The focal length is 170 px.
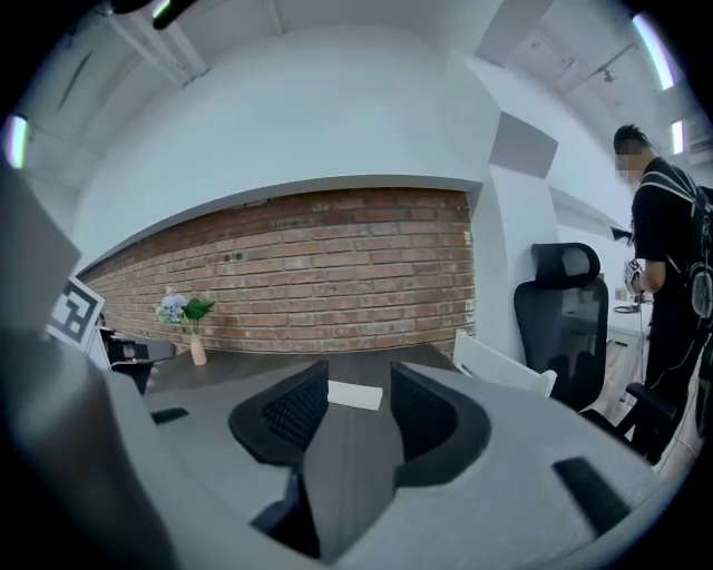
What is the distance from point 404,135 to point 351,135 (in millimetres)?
206

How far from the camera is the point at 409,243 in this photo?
66.8 centimetres

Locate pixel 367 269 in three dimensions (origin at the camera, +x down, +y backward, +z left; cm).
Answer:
(-4.4, -66.9, -3.6)

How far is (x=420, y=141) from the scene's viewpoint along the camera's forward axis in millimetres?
518

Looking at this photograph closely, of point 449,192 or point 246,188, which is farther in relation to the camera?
point 449,192

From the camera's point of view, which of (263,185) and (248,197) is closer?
(263,185)

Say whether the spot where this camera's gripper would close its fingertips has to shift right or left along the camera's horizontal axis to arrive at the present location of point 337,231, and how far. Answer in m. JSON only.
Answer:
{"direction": "left", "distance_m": 0.078}

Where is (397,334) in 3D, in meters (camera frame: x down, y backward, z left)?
(0.225, -0.676, -0.164)

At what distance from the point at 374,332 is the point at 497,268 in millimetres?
548

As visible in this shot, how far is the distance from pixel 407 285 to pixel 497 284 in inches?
14.18

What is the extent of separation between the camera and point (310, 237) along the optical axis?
0.66 meters

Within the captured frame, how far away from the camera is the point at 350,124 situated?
51.1cm

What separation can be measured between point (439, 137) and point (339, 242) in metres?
0.60

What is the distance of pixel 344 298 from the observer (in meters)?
0.67

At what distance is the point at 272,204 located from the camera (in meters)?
0.65

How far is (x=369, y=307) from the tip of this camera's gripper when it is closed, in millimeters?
571

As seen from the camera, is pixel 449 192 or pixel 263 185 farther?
pixel 449 192

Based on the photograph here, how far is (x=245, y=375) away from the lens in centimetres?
47.6

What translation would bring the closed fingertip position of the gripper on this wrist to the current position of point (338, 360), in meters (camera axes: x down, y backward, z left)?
(0.249, -0.498, 0.069)

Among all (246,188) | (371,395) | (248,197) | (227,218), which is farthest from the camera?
(227,218)

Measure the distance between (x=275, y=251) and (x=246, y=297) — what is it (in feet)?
0.81

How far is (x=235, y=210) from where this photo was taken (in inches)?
25.65

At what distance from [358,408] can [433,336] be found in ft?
1.54

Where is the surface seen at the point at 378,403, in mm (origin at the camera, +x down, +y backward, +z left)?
(288, -343, -47)

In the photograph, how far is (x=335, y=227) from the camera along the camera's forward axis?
662 millimetres

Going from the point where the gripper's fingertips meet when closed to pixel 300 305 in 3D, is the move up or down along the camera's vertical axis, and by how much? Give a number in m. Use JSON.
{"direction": "down", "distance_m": 0.049}

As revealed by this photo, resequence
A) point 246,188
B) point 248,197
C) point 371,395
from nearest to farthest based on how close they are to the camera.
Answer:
point 371,395 < point 246,188 < point 248,197
